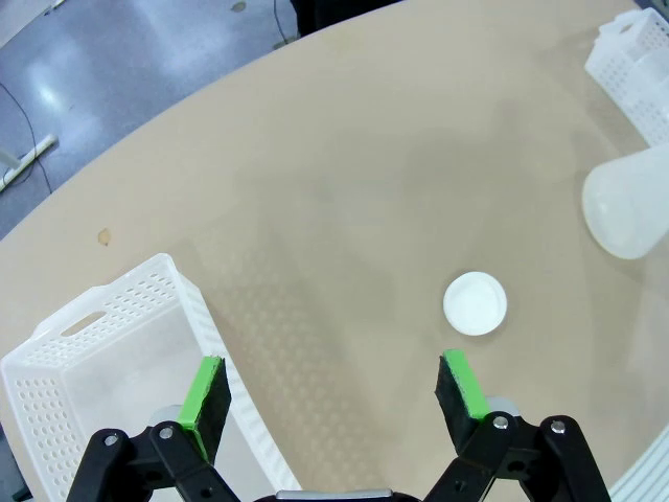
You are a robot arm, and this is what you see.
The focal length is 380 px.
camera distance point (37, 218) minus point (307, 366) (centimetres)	4.9
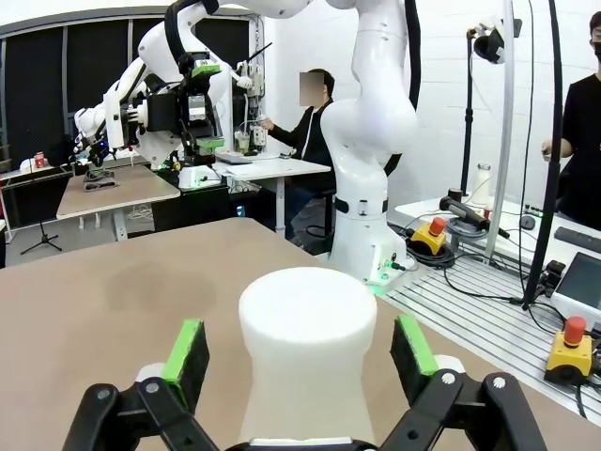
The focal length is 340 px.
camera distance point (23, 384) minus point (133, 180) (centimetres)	-153.3
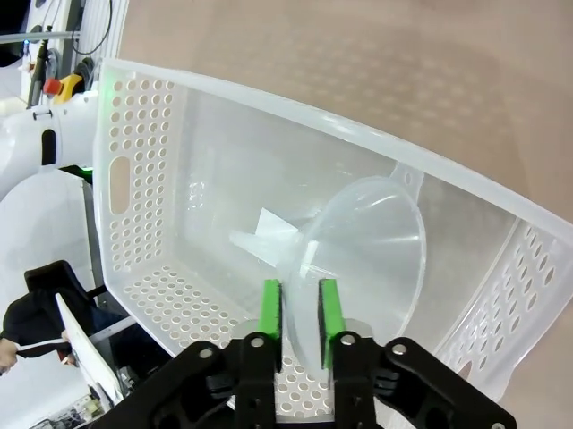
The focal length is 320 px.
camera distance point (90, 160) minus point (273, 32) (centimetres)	28.4
